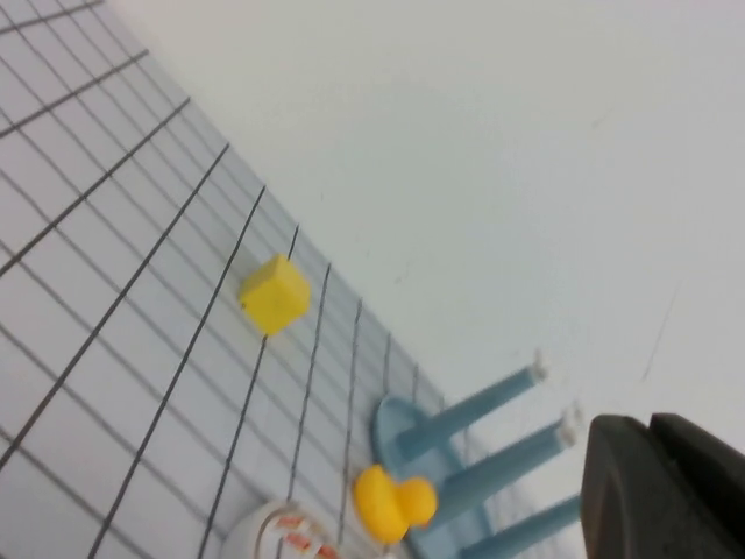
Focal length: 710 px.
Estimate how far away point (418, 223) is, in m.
0.687
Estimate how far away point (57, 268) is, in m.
0.343
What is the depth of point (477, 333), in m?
0.751
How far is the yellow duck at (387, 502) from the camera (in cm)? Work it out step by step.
Real span: about 5.0 cm
Opposite edges: (361, 519), (424, 479)
Apparent span = sqrt((424 - 361)^2 + (519 - 479)^2) = 75 px
Depth = focal length * real span / apparent span = 710 * 5.0 / 75 = 47.3 cm
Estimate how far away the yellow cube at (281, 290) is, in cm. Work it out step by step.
Real span: about 4.7 cm
Opposite edges: (249, 316), (301, 275)
Apparent span = sqrt((301 - 249)^2 + (316 - 275)^2) = 66 px
Depth = focal length * real span / apparent span = 710 * 4.7 / 66 = 50.6 cm
